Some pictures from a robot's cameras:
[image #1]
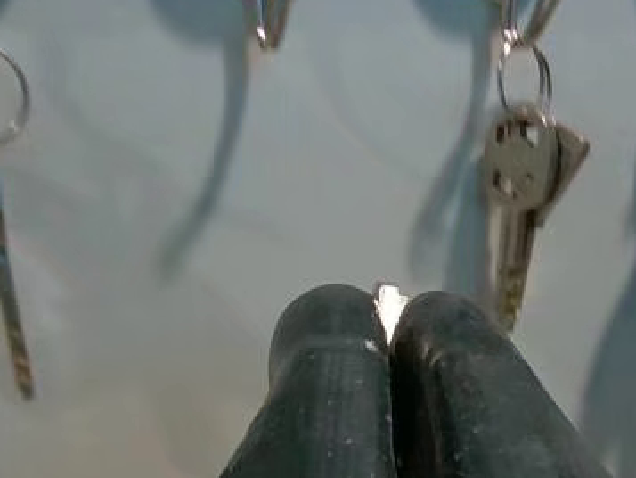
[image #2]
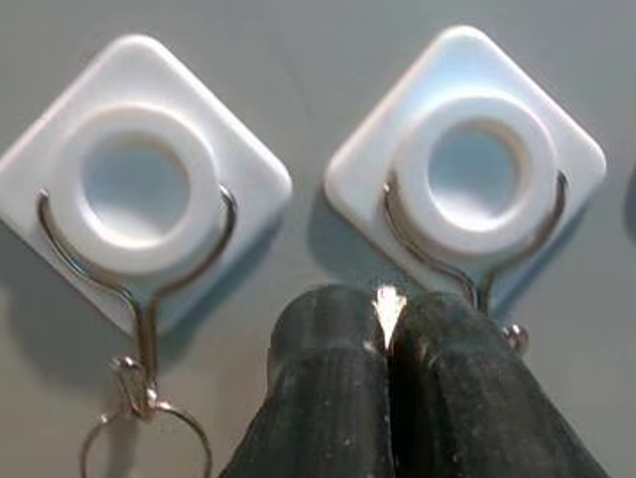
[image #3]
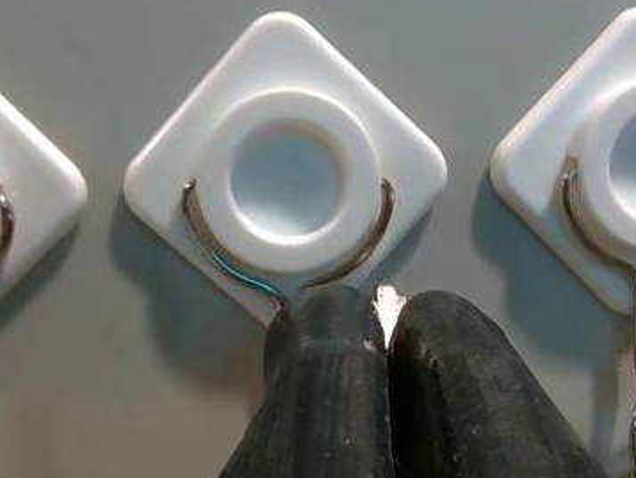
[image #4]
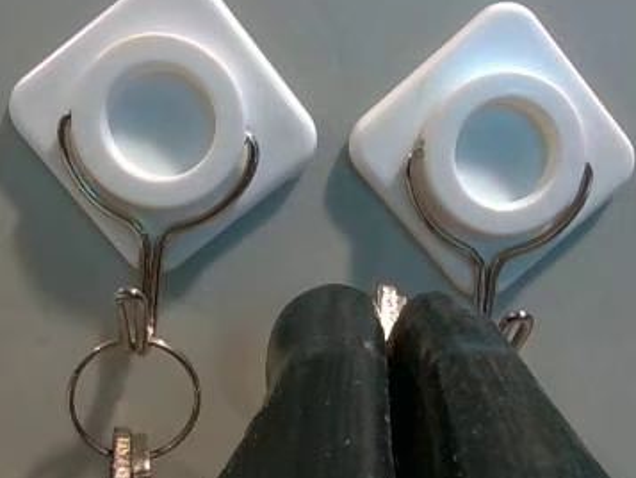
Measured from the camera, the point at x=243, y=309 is 12.8 centimetres away.
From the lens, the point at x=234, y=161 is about 11.8 centimetres away.
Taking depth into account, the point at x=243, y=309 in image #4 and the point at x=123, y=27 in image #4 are 5.1 centimetres apart.
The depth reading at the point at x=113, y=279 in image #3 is 11.6 centimetres.
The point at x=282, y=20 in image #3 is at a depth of 11.4 centimetres.
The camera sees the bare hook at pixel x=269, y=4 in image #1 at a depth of 15.8 centimetres.
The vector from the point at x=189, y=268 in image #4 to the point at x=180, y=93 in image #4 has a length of 3.0 centimetres.
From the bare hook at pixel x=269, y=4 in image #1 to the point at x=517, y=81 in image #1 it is 6.2 centimetres.
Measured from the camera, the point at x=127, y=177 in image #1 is 15.5 centimetres away.
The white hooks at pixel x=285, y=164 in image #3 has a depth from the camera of 11.2 centimetres.
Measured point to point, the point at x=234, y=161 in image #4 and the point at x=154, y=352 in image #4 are 3.7 centimetres apart.
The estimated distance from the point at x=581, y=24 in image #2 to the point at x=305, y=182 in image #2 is 5.8 centimetres.
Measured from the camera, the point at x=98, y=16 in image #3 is 11.3 centimetres away.
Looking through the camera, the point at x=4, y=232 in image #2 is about 12.4 centimetres away.
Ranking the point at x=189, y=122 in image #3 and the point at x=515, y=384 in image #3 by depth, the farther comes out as the point at x=189, y=122 in image #3.
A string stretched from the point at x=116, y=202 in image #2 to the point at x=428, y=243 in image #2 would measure 5.3 centimetres.
